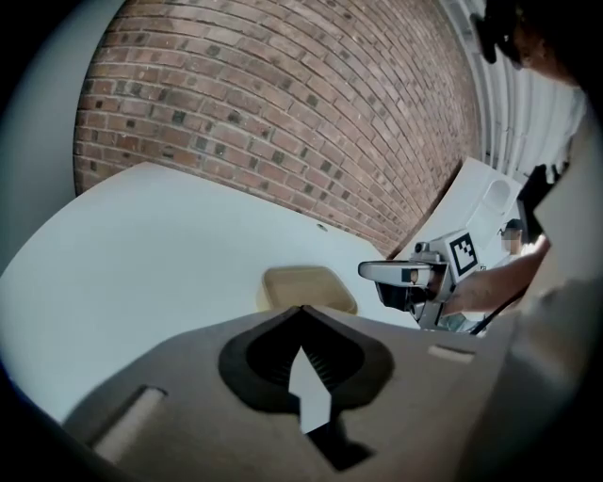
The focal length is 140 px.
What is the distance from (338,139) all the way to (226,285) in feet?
1.998

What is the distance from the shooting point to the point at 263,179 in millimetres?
499

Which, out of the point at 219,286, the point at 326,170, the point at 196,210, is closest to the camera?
the point at 219,286

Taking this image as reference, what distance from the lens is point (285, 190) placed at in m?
0.558

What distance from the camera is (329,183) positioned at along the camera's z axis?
59.8 cm

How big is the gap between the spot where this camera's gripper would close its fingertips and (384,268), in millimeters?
138

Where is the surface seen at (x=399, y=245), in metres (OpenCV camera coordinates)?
(0.953, 0.056, 1.222)

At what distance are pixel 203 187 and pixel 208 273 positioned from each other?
318 millimetres

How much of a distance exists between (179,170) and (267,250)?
42.9 cm

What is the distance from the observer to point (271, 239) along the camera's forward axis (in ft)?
1.180

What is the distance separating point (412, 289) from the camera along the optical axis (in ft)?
0.624

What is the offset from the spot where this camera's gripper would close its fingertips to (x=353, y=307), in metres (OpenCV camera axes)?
(0.086, 0.070, 0.125)

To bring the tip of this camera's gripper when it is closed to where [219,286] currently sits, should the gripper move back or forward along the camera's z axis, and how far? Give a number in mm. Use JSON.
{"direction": "forward", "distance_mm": 81}

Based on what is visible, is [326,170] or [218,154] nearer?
[218,154]

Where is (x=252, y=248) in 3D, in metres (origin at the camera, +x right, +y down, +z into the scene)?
(-0.106, 0.019, 0.299)

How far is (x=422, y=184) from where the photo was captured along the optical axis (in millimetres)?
824

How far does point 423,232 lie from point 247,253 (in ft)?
4.651

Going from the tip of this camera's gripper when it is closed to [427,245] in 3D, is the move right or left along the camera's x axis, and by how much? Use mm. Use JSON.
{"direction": "right", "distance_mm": 208}

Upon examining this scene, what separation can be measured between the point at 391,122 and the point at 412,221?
88.8 cm

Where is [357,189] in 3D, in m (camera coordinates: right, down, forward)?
(0.281, -0.252, 0.669)

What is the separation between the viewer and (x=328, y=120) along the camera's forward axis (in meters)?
0.431

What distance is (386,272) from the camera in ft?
0.611

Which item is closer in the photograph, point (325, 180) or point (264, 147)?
point (264, 147)

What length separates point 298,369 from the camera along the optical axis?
0.151m

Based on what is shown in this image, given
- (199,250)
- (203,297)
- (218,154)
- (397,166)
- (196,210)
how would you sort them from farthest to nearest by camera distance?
(397,166) > (218,154) > (196,210) > (199,250) > (203,297)

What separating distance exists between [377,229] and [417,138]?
2.075ft

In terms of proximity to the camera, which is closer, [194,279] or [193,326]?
[193,326]
